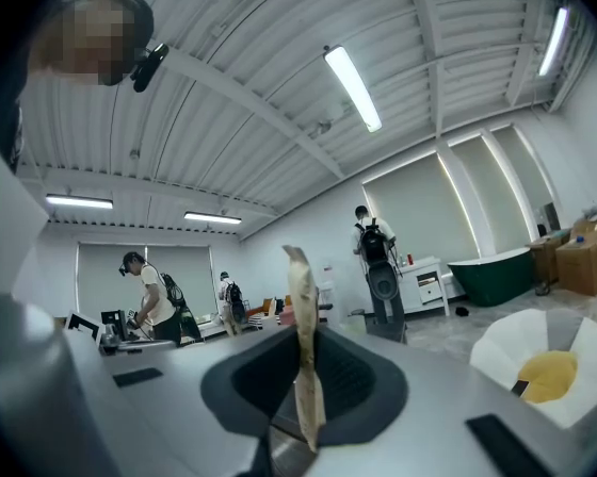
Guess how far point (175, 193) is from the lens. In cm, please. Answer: 238.6 cm from the camera.
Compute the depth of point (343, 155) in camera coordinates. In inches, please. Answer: Estimated at 109.3 in.
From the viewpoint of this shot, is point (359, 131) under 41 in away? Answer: no
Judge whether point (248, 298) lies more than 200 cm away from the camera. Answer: yes
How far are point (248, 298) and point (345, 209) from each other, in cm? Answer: That's roughly 400.8 cm.
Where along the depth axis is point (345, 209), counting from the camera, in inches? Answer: It's 129.5 in away.
